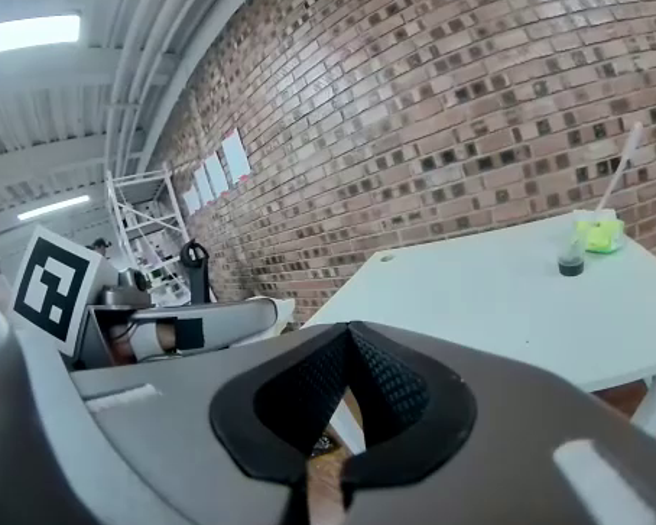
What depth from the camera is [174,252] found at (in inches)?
98.31

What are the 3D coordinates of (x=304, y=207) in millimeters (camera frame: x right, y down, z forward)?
(-118, -262, 1031)

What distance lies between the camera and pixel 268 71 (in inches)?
32.10

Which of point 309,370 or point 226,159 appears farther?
point 226,159

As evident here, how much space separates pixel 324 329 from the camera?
0.350ft

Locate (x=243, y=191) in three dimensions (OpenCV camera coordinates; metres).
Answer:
(-0.529, -0.419, 1.261)

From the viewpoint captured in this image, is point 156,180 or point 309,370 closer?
point 309,370

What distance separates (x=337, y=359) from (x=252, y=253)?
1455 millimetres

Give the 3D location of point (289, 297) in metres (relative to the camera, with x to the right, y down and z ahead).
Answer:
(-0.242, 0.222, 1.407)

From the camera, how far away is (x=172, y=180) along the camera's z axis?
1918mm

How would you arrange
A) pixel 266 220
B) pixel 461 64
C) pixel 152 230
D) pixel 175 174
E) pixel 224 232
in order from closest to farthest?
pixel 461 64
pixel 266 220
pixel 224 232
pixel 175 174
pixel 152 230

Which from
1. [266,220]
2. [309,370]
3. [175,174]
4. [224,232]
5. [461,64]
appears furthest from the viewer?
[175,174]

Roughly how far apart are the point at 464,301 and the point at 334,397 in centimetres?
39.5

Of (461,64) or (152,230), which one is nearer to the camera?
(461,64)

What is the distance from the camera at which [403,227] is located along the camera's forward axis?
2.605 feet

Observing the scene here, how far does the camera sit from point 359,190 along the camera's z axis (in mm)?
831

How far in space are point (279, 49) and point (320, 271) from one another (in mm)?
1134

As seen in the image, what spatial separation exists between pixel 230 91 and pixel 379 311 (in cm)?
141.6

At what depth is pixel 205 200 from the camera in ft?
5.22

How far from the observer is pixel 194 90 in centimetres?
121.2

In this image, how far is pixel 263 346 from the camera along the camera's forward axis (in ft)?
0.30

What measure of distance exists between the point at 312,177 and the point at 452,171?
592 millimetres

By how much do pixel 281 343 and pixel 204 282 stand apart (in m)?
1.17
